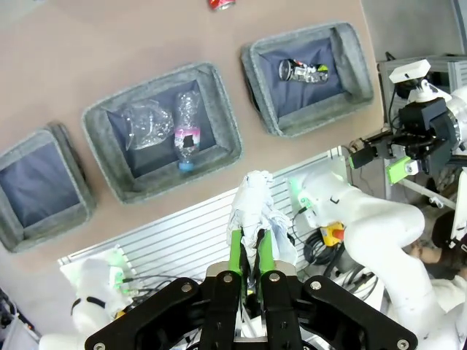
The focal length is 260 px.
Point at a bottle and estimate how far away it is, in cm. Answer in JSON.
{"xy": [187, 125], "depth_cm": 52.3}
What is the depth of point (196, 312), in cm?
9.9
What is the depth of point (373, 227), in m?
0.543
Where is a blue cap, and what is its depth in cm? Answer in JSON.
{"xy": [185, 167], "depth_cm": 56.6}
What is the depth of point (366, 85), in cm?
58.3
